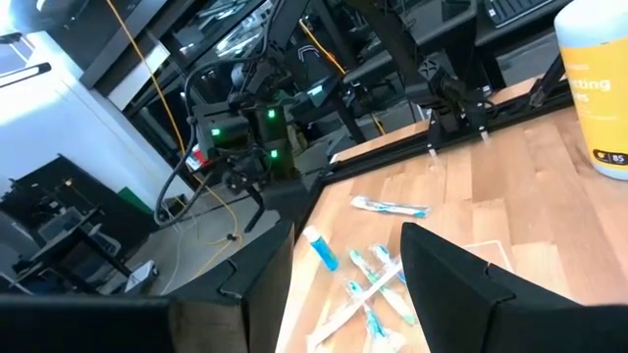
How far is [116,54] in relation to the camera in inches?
160.07

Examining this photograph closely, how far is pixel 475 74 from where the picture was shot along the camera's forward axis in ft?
3.23

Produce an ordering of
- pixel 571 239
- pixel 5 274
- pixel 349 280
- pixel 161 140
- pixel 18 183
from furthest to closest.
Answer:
1. pixel 161 140
2. pixel 18 183
3. pixel 5 274
4. pixel 349 280
5. pixel 571 239

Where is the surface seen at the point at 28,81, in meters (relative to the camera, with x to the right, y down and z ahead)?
(-3.611, -1.228, 3.942)

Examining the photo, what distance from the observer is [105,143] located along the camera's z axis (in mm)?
4561

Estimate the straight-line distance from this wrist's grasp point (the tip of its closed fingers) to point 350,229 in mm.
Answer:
551

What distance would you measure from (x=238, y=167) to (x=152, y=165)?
5.20 meters

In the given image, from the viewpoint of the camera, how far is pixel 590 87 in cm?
35.6

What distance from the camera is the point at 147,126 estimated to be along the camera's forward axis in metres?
5.00

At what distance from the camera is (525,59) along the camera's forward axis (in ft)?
7.69

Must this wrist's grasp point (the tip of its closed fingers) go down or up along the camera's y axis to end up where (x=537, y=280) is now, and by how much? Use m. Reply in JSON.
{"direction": "down", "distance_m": 0.097}

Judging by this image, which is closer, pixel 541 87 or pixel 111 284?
pixel 541 87

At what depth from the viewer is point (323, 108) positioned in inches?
90.35

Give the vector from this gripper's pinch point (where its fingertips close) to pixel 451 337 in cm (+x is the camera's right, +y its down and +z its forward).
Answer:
(2.1, 1.8, -3.6)

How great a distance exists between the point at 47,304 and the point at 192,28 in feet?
14.63

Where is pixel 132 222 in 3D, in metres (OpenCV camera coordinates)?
(-2.707, 0.624, 4.640)

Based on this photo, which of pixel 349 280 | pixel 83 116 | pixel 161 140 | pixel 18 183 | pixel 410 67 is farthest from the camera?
pixel 161 140

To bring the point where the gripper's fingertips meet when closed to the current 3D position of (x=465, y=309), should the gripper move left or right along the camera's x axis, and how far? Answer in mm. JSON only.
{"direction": "right", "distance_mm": 22}

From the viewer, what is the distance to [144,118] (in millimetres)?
4905

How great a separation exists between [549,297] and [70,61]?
575.1 centimetres

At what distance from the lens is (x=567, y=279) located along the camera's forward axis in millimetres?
343

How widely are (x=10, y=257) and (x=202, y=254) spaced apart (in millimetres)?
1834

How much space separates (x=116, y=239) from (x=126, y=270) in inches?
25.22

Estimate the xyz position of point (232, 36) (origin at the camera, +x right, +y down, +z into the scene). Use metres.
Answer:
(-1.017, -1.713, 3.783)

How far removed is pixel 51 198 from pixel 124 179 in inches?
51.99

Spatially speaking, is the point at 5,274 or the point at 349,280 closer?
the point at 349,280

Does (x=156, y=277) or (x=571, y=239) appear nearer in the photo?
(x=571, y=239)
